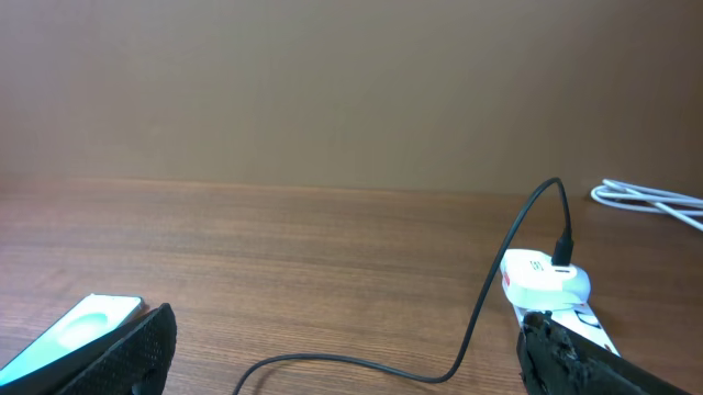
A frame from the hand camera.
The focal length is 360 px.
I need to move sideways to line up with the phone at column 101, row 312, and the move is 25.0 cm to the left.
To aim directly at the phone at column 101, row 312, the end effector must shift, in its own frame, down.
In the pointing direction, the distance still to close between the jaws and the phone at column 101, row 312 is 20.2 cm.
